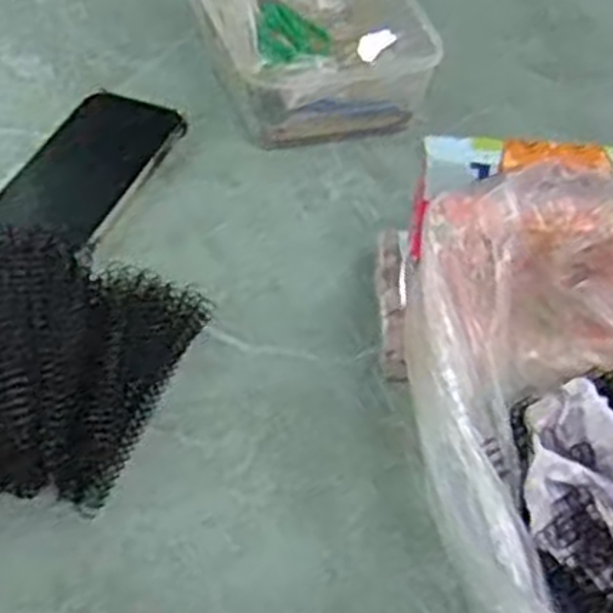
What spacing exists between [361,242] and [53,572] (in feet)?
1.018

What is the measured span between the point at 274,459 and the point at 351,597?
9.4 cm

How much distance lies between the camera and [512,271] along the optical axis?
527 mm

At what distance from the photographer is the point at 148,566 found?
0.514 m

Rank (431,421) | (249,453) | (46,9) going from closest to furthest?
(431,421) < (249,453) < (46,9)

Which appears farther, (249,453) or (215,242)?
(215,242)

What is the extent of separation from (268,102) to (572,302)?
0.981 ft

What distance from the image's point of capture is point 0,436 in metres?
0.536

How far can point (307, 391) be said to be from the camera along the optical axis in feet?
1.960

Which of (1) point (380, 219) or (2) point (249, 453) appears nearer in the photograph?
(2) point (249, 453)

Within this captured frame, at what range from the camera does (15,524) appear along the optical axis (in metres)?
0.522

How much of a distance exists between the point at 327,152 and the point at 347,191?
49 mm

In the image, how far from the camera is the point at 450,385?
509mm

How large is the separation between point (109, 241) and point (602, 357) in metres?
0.325

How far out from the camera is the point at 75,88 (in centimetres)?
81.5

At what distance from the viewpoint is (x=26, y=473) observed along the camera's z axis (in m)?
0.533

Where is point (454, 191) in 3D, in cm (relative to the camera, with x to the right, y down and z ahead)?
(8.6, -6.6, 57.5)

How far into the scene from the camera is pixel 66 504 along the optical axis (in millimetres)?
531

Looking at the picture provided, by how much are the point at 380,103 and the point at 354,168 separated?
53 millimetres

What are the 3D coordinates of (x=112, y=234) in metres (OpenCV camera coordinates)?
(-0.127, -0.047, 0.673)

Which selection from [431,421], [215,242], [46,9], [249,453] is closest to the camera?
[431,421]

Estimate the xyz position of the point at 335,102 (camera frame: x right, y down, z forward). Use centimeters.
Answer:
(2.3, -15.2, 75.9)

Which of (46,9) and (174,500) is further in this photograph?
(46,9)
